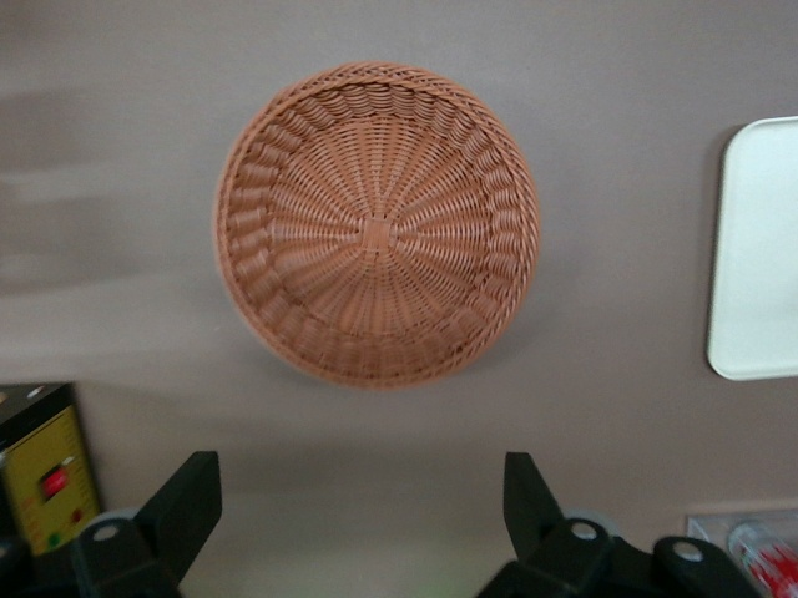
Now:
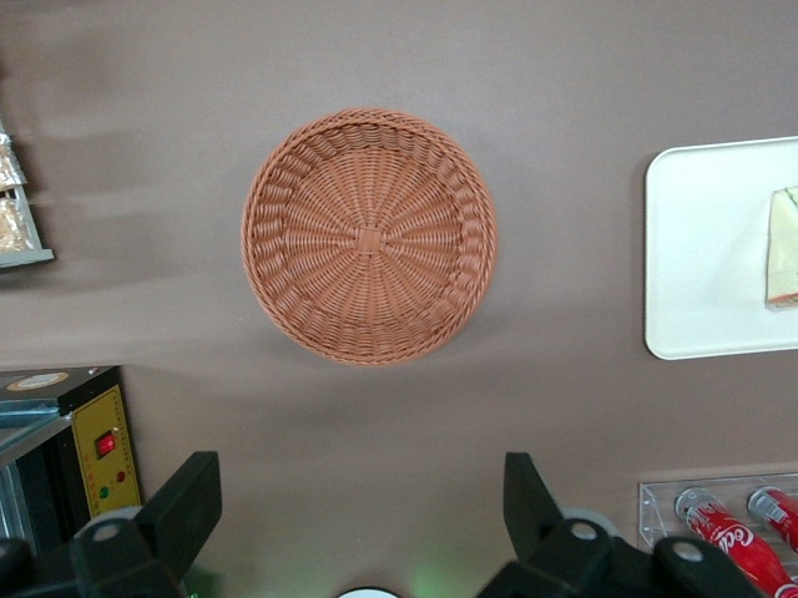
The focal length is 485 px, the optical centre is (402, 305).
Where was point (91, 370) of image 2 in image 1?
[35, 391]
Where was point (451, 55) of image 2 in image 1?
out of view
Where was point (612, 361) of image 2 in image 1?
[666, 380]
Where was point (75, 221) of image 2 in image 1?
[4, 205]
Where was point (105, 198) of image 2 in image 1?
[41, 177]
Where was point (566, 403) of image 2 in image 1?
[608, 427]
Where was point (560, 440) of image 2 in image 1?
[598, 469]
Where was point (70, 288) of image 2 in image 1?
[4, 289]
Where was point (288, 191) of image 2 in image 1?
[273, 170]
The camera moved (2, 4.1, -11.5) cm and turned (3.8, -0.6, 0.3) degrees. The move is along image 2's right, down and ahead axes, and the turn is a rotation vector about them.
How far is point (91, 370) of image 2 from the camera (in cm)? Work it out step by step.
Same point in image 1: (35, 391)
Lens distortion: small
With the camera's turn undone = (35, 391) rotated by (-3.8, 0.6, -0.3) degrees = (38, 426)
Parallax in y = 426 - 370 = 56 px
Pixels from centre = 426 - 305 = 121 px
Depth = (focal length · move down - pixels from centre · move ahead) / parallax = (485 · 4.1 - 121 · (-11.5)) / 56 = (1988.5 - (-1391.5)) / 56 = 3380 / 56 = 60.4 cm
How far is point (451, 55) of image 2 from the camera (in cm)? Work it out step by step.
Same point in image 1: out of view, so can't triangulate
Depth by eye ≈ 56.5 cm
